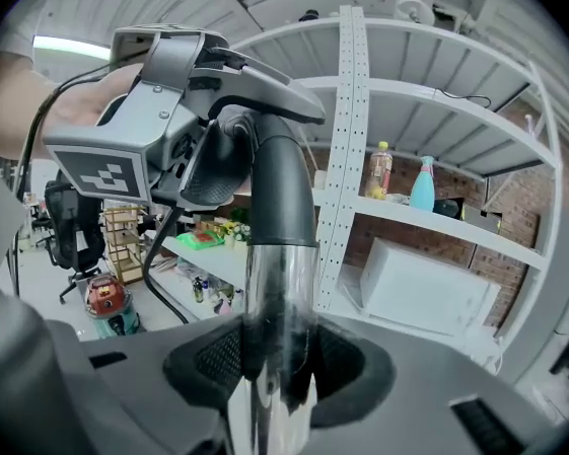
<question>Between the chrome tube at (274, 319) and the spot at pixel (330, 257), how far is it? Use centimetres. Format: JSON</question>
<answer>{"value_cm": 45.8}</answer>
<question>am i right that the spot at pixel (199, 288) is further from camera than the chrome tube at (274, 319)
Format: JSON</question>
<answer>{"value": true}</answer>
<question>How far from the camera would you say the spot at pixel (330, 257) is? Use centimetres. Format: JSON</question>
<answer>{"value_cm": 50.2}</answer>
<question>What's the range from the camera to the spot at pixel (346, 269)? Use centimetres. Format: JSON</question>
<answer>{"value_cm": 88.4}</answer>
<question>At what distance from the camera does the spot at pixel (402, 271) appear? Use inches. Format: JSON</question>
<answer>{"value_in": 17.1}</answer>
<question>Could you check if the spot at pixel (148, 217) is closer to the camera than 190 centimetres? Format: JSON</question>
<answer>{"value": true}</answer>
